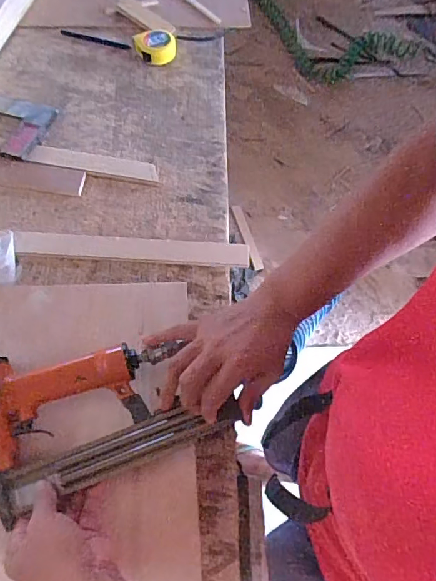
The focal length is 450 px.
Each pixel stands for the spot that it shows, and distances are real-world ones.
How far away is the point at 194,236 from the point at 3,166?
314 mm

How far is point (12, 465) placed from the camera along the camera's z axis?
448mm

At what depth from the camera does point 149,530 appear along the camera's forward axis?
18.27 inches

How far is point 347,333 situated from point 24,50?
1165 mm

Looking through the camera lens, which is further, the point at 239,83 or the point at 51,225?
the point at 239,83

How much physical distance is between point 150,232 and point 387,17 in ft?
6.478

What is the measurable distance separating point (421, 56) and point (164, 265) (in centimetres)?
193.8

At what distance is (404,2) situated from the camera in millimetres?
2118

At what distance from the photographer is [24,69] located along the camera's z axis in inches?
30.16

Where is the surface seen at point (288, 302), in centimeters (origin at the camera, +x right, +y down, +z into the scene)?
(7.3, 1.2, 47.6)

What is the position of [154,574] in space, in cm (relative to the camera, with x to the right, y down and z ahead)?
(-6.5, 28.7, 45.3)

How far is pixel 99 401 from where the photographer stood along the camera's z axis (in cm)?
52.6

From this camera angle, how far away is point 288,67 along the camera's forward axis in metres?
1.923

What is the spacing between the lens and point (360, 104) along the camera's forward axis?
202.4cm

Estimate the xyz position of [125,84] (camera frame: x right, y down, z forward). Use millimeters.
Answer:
(-160, -357, 765)

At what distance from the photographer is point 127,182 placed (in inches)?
26.93

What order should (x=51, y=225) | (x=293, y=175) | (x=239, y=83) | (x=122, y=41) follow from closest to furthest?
(x=51, y=225) < (x=122, y=41) < (x=293, y=175) < (x=239, y=83)

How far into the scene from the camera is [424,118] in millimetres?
1928

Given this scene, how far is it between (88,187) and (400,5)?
2065mm

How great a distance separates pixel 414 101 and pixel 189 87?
5.089 feet

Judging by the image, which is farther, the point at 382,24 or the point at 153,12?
the point at 382,24

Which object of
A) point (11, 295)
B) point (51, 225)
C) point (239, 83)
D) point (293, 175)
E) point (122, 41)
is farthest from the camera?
point (239, 83)
